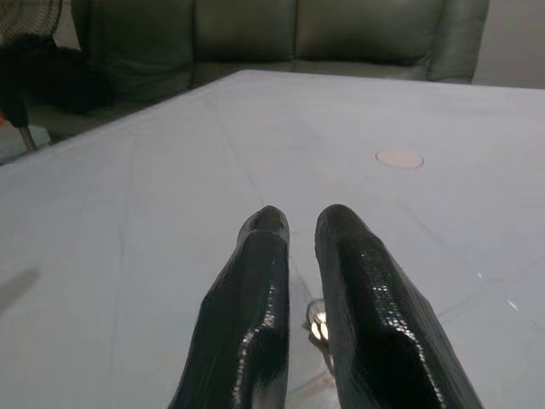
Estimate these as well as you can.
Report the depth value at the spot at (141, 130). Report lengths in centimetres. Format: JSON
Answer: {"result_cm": 44.9}
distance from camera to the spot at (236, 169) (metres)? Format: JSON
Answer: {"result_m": 0.347}
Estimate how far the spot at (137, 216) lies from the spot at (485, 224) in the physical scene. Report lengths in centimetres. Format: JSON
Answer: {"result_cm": 27.2}
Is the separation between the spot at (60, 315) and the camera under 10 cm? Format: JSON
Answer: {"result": false}
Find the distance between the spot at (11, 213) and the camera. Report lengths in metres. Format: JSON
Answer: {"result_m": 0.283}
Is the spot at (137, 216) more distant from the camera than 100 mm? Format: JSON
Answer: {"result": true}
